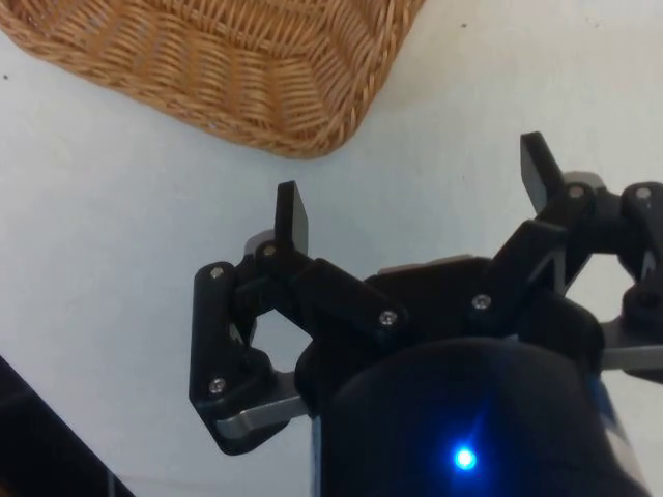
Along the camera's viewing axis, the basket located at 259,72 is 0.353 meters out.
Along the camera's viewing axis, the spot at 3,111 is 0.408 meters out.
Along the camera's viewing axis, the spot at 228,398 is 0.143 meters out.
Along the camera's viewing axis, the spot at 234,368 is 0.148 meters out.
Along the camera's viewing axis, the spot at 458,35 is 0.359 meters out.
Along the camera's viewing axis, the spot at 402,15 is 0.295 meters out.
